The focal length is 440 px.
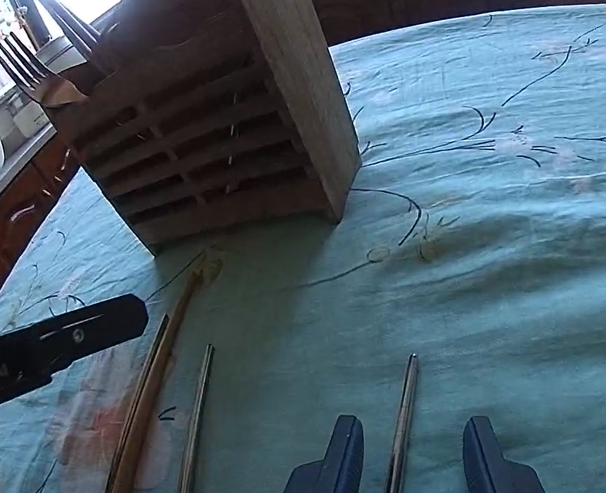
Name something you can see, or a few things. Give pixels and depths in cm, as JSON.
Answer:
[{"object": "lone metal chopstick", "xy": [411, 376], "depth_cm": 12.8}, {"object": "holder", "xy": [231, 114], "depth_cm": 18.0}]

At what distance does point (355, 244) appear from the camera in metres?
0.188

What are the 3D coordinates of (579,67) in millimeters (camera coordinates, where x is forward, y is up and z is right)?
(237, 133, 178)

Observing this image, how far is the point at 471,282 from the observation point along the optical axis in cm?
14.4

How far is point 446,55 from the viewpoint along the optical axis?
1.044 ft

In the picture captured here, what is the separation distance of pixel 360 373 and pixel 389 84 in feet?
0.788

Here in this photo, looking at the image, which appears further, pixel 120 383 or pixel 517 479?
pixel 120 383

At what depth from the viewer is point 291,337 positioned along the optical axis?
0.538ft

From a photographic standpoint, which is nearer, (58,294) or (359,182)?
(359,182)

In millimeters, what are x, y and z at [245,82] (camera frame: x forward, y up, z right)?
(168, 66, -26)

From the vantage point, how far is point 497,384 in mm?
113

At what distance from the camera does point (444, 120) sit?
237 millimetres

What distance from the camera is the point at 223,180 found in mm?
209

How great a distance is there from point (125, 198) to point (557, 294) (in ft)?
0.735

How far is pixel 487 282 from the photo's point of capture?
0.142 m

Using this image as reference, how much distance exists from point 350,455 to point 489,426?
0.037 meters

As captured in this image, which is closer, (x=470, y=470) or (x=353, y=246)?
(x=470, y=470)

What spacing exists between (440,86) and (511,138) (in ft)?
0.310
